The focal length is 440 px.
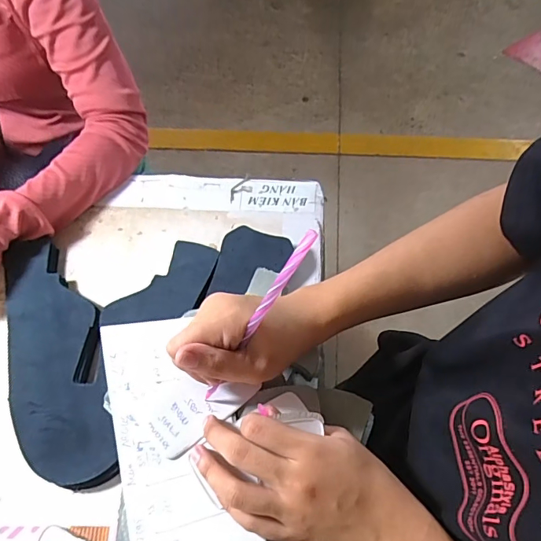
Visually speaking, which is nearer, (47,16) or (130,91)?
(47,16)

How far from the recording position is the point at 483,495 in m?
0.281

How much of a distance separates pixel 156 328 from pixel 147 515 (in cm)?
15.1

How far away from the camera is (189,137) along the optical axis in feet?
6.367

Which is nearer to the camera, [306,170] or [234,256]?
[234,256]

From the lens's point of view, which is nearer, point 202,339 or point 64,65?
point 202,339

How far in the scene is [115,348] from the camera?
1.175 ft

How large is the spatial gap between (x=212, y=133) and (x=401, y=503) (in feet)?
6.033

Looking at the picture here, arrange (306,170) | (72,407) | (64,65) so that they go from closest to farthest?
(72,407)
(64,65)
(306,170)

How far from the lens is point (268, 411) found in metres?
0.332

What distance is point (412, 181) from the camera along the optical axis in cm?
175.6

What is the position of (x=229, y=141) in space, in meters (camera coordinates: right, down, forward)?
(-0.175, -0.529, 1.932)

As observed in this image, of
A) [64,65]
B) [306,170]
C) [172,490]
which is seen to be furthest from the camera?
[306,170]

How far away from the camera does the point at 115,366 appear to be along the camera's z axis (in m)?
0.350

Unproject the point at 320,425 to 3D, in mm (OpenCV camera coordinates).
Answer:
(38, 120, 326)

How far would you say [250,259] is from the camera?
0.555 m

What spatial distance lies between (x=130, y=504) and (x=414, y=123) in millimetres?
1931

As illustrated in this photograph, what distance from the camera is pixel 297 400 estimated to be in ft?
1.194

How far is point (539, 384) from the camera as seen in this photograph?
0.258 m

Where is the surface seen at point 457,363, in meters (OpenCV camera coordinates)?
(0.142, 0.072, 0.329)

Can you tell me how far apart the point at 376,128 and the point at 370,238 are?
1.706 ft

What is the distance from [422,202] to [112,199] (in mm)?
1342

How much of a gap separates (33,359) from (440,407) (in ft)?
1.446
